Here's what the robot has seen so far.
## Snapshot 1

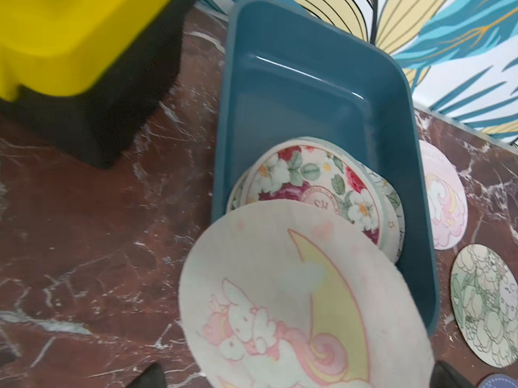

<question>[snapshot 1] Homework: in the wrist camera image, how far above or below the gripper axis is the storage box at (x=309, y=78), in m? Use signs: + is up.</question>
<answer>0.086</answer>
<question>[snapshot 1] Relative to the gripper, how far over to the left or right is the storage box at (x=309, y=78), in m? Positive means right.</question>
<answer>0.018</answer>
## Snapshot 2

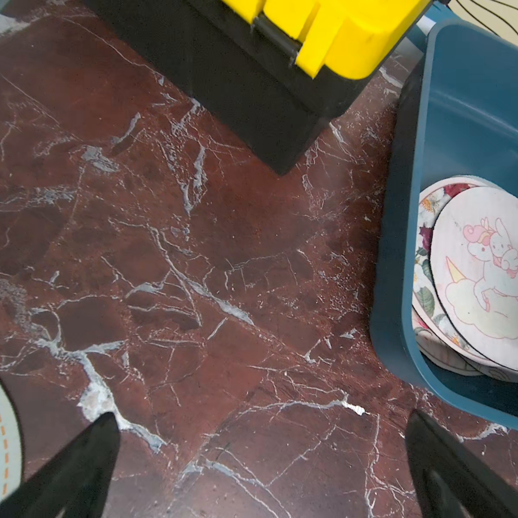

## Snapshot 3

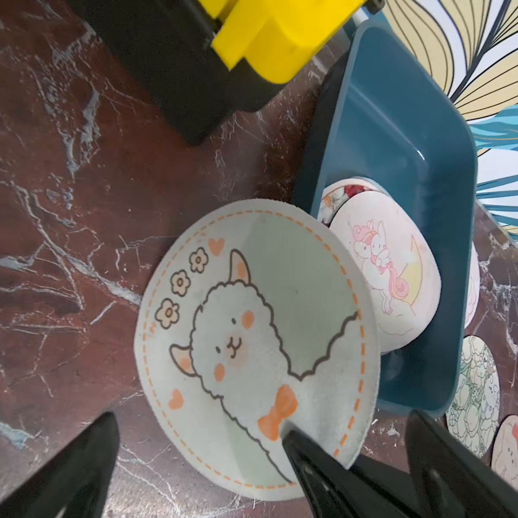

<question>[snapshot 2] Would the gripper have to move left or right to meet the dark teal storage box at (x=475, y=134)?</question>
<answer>right</answer>
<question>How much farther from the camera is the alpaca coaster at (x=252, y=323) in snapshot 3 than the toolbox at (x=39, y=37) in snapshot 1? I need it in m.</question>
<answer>0.060</answer>
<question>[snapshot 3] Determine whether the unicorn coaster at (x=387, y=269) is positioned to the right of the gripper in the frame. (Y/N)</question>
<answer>Y</answer>
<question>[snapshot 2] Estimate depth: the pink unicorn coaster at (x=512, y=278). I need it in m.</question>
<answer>0.286</answer>
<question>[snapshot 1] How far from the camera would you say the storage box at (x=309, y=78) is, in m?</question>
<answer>0.382</answer>
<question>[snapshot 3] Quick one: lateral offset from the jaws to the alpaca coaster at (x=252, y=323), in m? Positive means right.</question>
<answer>-0.006</answer>
